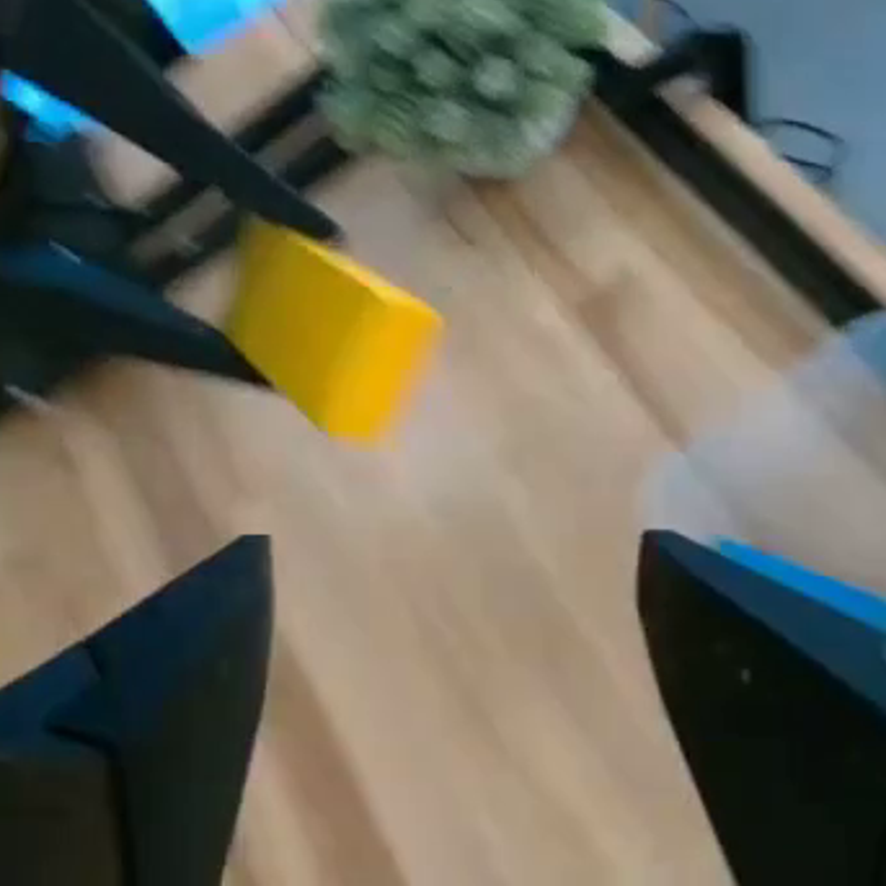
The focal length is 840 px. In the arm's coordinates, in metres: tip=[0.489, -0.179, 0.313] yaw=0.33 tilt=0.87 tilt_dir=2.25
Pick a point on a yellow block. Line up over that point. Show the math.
Yellow block: at (331, 329)
Going straight down, the gripper lands at: (673, 742)
Offset right in the image ≈ -0.033 m
Offset up in the image ≈ 0.058 m
Image right, in the arm's axes = (cos(yaw), sin(yaw)) = (cos(0.33), sin(0.33)) = (0.946, 0.324)
Image up, in the arm's axes = (-sin(yaw), cos(yaw)) = (-0.324, 0.946)
Move = offset right × image right + offset up × image up = -0.033 × (0.946, 0.324) + 0.058 × (-0.324, 0.946) = (-0.050, 0.044) m
New position = tip + move = (0.489, -0.179) + (-0.050, 0.044) = (0.439, -0.135) m
Length of the move = √((-0.050)² + 0.044²) = 0.067 m
Lined up to begin with (within 0.02 m)? 0.067 ≥ 0.02, so no
